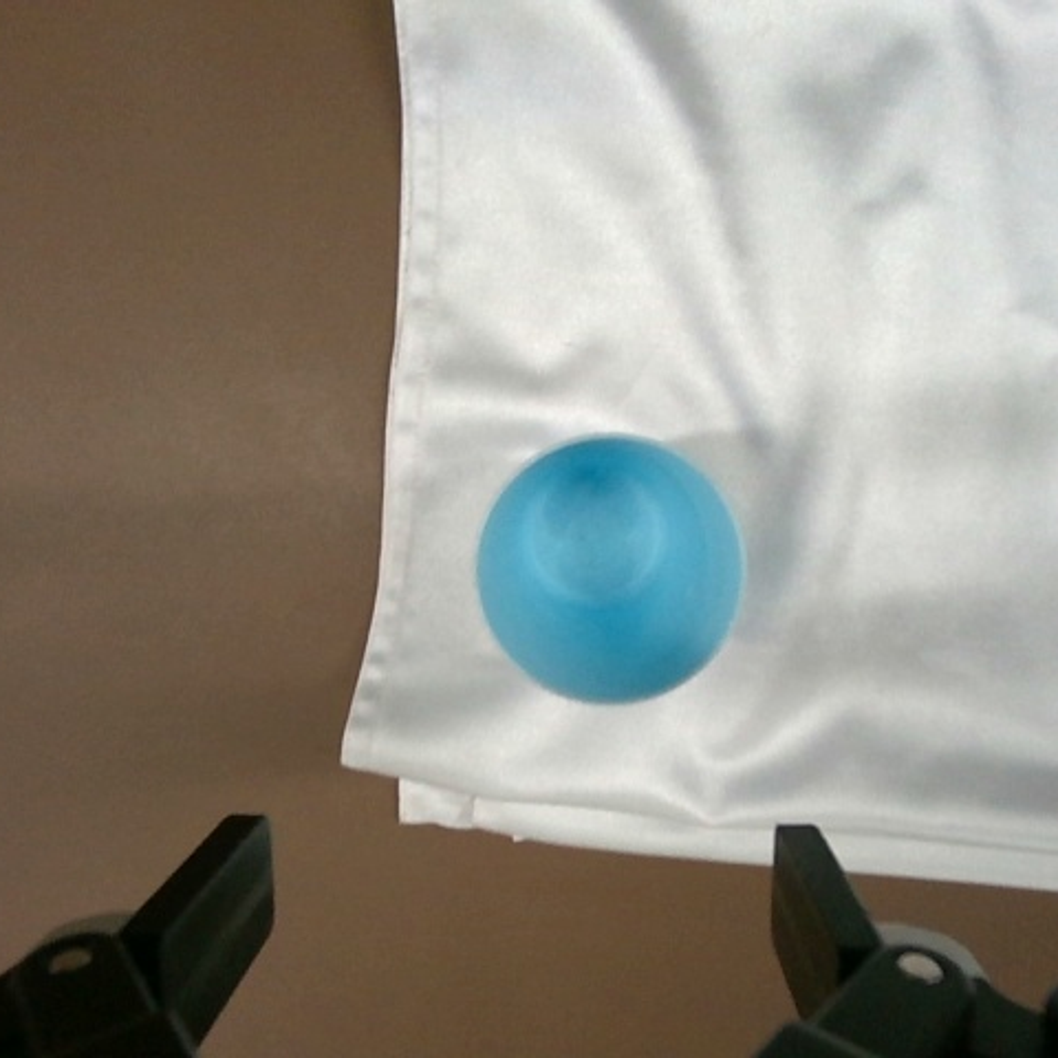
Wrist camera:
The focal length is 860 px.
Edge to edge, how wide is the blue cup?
8.0cm
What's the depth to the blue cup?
23.2cm
